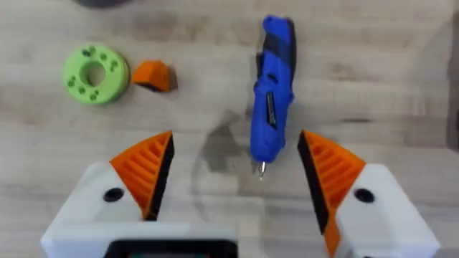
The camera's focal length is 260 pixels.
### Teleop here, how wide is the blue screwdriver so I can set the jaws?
50mm

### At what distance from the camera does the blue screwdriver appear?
347mm

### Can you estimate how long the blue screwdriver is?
195mm

